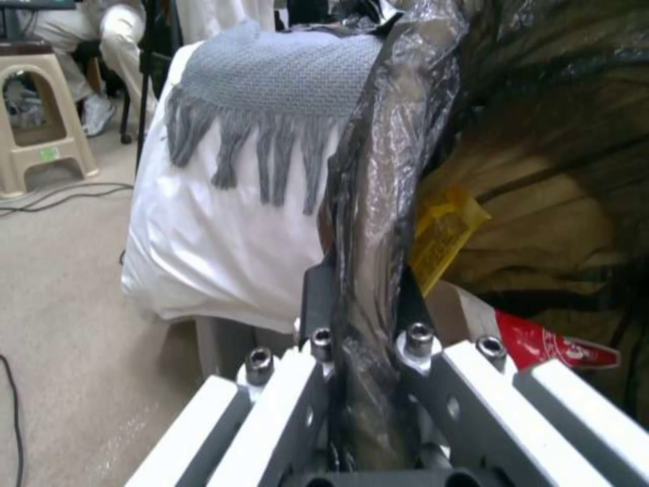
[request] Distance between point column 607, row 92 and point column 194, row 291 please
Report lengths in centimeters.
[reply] ~53.5 cm
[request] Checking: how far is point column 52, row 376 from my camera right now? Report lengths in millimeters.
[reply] ~719 mm
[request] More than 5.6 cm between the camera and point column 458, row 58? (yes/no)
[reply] yes
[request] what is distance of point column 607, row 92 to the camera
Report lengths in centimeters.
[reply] ~15.3 cm
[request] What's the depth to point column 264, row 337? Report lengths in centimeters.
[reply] ~73.5 cm
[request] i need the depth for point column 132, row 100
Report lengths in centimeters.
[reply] ~171.6 cm
